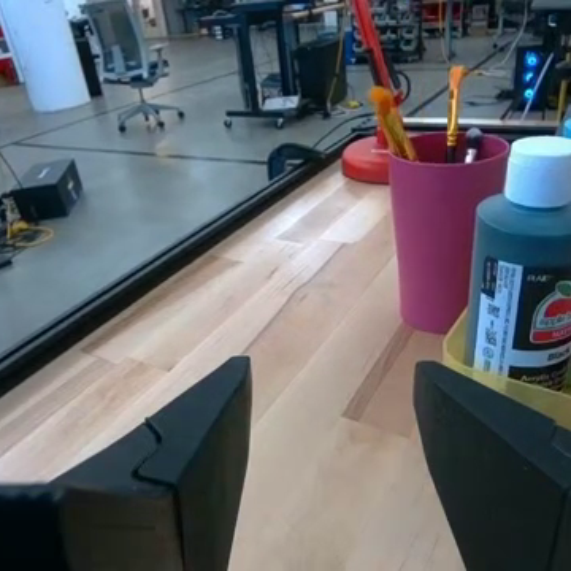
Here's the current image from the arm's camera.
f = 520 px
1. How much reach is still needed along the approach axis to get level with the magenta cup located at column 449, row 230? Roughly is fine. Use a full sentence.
The approach depth from the fingertips to the magenta cup located at column 449, row 230 is about 22 centimetres.
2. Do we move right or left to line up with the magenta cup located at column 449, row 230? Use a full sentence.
In the photo, the magenta cup located at column 449, row 230 is found to the right of the gripper.
